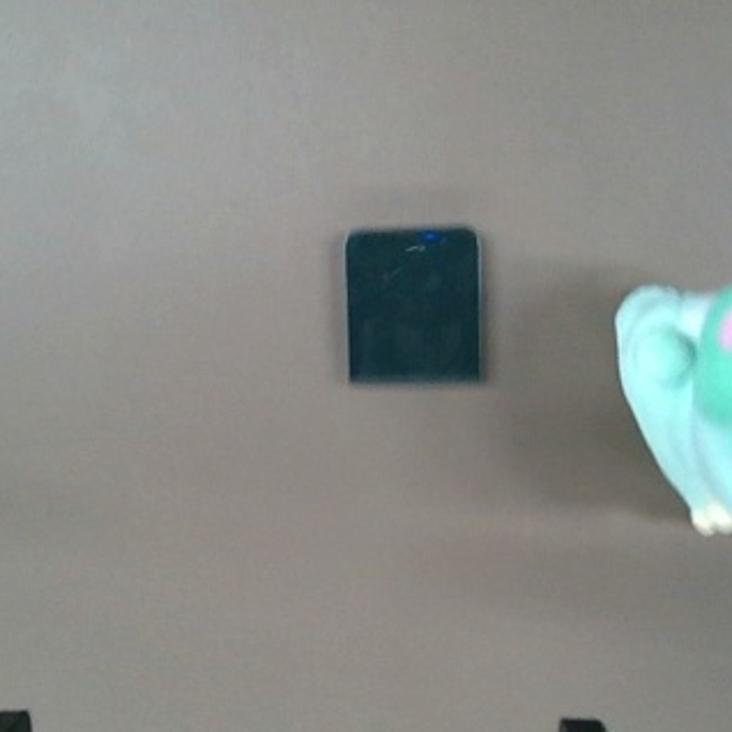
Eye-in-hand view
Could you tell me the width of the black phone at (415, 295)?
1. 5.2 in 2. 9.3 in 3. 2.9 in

3

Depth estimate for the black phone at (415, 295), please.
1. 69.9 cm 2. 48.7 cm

2

